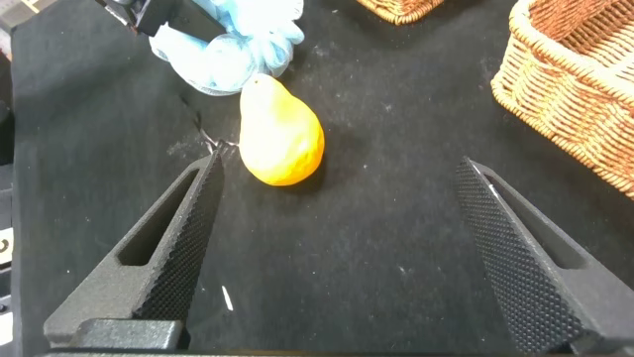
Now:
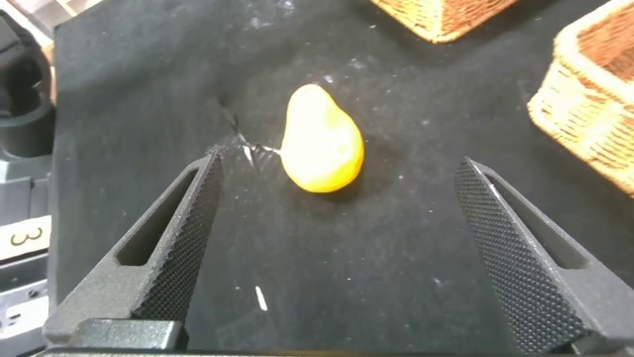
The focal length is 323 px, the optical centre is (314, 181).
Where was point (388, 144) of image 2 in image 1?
[352, 131]
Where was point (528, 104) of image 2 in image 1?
[491, 82]
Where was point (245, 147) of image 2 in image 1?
[208, 143]
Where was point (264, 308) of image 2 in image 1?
[231, 308]
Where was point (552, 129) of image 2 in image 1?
[514, 106]
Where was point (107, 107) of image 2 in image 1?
[68, 110]
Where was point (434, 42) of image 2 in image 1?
[396, 23]
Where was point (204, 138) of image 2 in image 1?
[167, 137]
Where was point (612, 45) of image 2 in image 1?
[570, 15]
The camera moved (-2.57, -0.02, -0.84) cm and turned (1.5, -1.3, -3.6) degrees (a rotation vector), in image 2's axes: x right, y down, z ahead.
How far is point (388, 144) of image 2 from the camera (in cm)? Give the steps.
Match in image 1: (352, 131)
Lens distortion: small
With the camera's turn undone = (352, 131) rotated by (-1.5, 1.3, 3.6) degrees = (362, 142)
Parallax in x = 362 - 388 = -26 px
Pixels from centre = 362 - 314 = 48 px
Depth = (focal length * move right - pixels from centre * move ahead) / parallax = (323 * (-2.57) - 48 * (-0.84)) / (-26) = (-830.11 - (-40.32)) / (-26) = -789.79 / (-26) = 30.4 cm
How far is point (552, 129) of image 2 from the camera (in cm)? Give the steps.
Match in image 1: (514, 106)
Lens distortion: small
With the camera's turn undone = (514, 106) rotated by (-1.5, 1.3, 3.6) degrees = (527, 127)
Parallax in x = 527 - 552 = -25 px
Pixels from centre = 527 - 314 = 213 px
Depth = (focal length * move right - pixels from centre * move ahead) / parallax = (323 * (-2.57) - 213 * (-0.84)) / (-25) = (-830.11 - (-178.92)) / (-25) = -651.19 / (-25) = 26.0 cm
